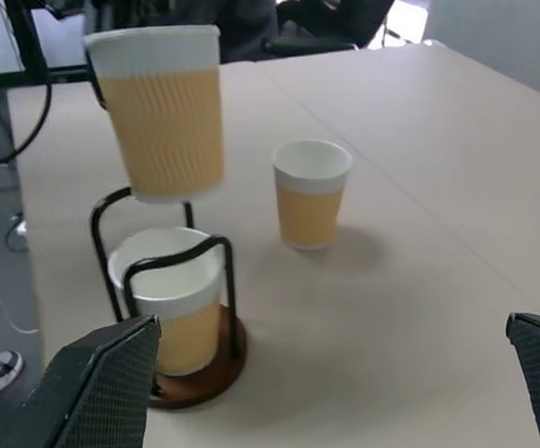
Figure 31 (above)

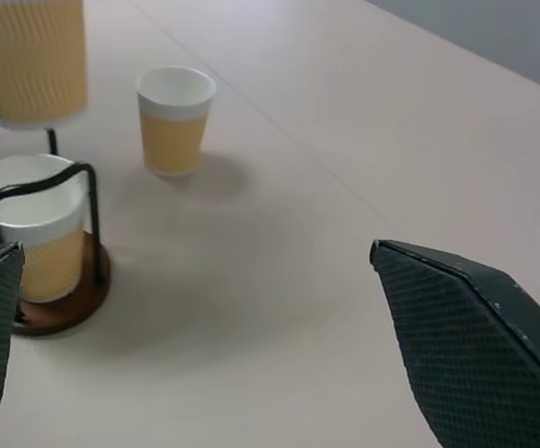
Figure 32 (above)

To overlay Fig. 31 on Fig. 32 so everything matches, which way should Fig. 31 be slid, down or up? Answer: up
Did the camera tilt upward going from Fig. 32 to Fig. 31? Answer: yes
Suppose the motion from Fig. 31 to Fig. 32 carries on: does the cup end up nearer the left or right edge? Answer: left
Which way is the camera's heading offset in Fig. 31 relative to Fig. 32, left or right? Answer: left
